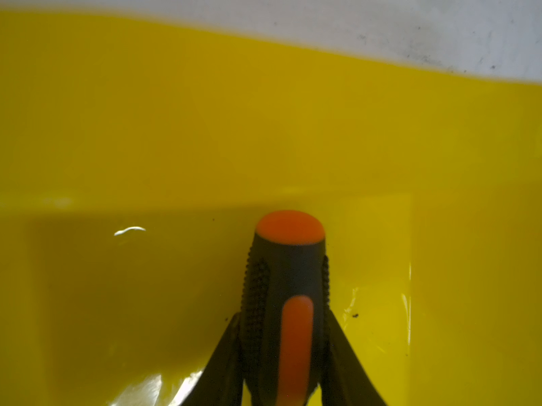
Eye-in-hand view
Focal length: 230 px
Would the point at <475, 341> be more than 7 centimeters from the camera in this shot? Yes.
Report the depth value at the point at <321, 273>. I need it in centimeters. 7 centimeters.
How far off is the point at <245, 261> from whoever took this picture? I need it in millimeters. 100 millimeters.
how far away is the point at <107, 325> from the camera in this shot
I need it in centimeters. 9 centimeters.
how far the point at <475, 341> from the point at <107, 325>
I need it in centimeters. 15 centimeters.
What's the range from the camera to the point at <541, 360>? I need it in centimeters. 8 centimeters.
